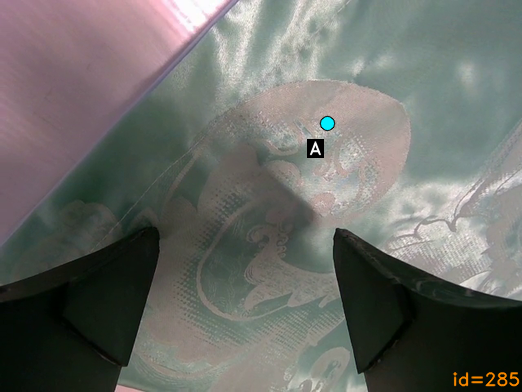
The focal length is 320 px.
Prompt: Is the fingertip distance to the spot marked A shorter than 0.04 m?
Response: no

